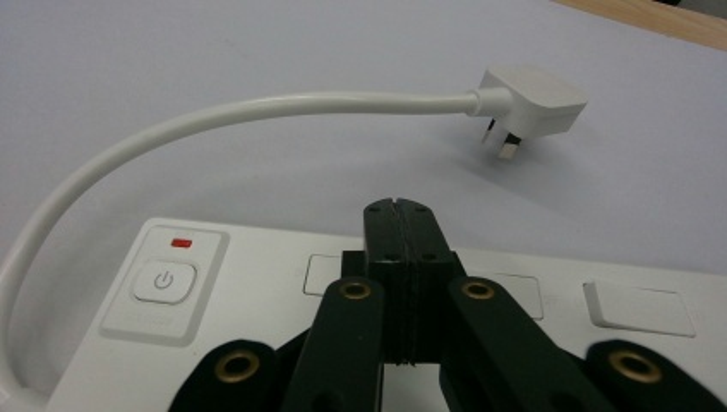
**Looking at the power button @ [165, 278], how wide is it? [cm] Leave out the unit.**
1.8

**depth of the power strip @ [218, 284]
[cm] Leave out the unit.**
11.6

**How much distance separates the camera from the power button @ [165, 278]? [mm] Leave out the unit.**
115

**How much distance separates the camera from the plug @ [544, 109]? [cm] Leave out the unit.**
14.6

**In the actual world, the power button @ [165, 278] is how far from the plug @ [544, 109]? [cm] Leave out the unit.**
14.9

